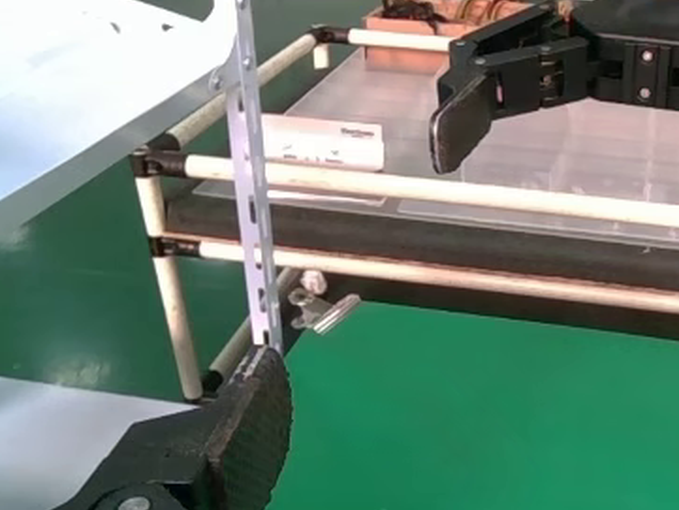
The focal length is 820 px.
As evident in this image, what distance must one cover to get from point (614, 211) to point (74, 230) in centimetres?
216.3

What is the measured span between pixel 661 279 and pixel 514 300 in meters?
0.18

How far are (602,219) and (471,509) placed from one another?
46.3 centimetres

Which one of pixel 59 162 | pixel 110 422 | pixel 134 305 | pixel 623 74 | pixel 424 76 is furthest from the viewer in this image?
pixel 134 305

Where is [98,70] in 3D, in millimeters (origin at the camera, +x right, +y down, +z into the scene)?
(-165, -129, 642)

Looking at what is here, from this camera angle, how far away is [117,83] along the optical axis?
2.037ft

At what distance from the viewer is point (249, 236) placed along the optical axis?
0.77 meters

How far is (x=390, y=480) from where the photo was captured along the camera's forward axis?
2.064 ft

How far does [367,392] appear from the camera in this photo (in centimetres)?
72.3

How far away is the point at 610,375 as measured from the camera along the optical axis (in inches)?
28.31

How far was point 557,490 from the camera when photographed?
1.974 feet

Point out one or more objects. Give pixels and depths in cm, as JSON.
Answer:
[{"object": "tube rack", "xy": [559, 230], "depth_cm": 99.9}]

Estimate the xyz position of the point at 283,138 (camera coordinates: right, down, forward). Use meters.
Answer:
(-0.067, -0.151, 1.131)

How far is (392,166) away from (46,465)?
21.48 inches

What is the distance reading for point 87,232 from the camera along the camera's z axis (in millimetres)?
2757

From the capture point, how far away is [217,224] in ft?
3.67

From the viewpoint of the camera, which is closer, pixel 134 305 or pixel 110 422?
pixel 110 422

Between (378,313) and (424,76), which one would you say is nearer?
(378,313)
